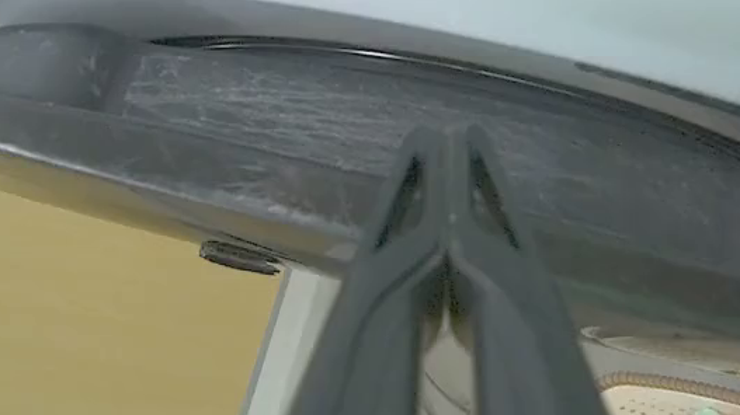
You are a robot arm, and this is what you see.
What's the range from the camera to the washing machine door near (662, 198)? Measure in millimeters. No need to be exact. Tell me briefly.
Depth: 139 millimetres.

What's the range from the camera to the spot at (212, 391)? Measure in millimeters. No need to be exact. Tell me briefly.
Depth: 1228 millimetres.

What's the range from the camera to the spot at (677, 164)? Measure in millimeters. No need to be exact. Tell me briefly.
Depth: 140 millimetres.

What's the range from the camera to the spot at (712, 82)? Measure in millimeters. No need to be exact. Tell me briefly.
Depth: 121 millimetres.

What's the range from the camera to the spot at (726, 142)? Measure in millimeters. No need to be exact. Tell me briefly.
Depth: 139 millimetres.

